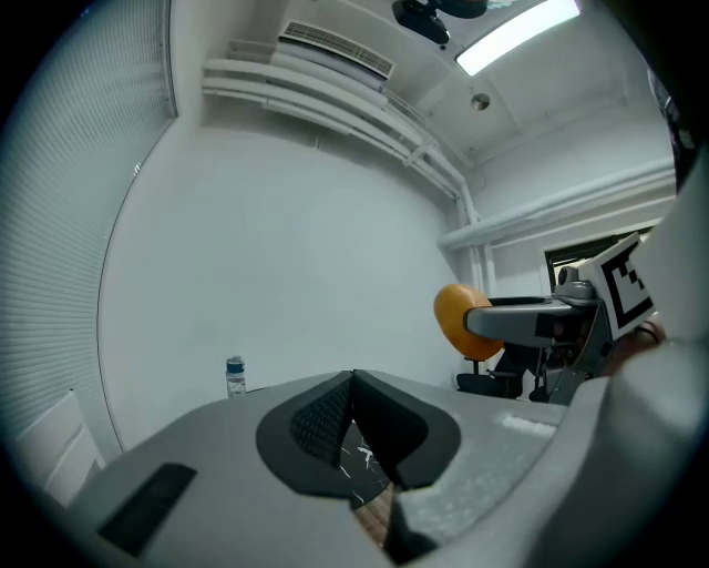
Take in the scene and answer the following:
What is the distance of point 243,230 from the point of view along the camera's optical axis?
0.96 meters

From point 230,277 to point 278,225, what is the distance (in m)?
0.48

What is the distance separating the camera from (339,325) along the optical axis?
1.20 m

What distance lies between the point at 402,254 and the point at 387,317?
0.68 meters

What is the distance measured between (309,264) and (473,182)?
103.15 inches

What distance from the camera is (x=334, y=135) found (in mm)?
1536

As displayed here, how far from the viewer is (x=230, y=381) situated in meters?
0.50

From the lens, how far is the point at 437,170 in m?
1.78

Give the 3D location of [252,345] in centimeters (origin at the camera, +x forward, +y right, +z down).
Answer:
(88.1, -61.7, 37.5)

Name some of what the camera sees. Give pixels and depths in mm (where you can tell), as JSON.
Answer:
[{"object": "water bottle", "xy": [235, 376]}, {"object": "orange-yellow potato-like food", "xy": [450, 311], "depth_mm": 157}]

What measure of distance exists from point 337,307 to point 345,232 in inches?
24.85

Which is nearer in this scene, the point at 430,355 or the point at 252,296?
the point at 252,296

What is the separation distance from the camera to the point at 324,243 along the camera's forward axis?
1.26m

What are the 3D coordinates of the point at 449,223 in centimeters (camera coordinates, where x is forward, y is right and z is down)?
(228.4, 145.1, -91.8)

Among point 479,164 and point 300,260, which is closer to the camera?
point 300,260

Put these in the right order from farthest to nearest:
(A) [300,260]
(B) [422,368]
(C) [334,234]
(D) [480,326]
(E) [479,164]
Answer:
(E) [479,164] → (B) [422,368] → (C) [334,234] → (A) [300,260] → (D) [480,326]

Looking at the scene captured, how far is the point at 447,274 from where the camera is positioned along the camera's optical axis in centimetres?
206.9

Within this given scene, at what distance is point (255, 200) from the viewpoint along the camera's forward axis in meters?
1.03
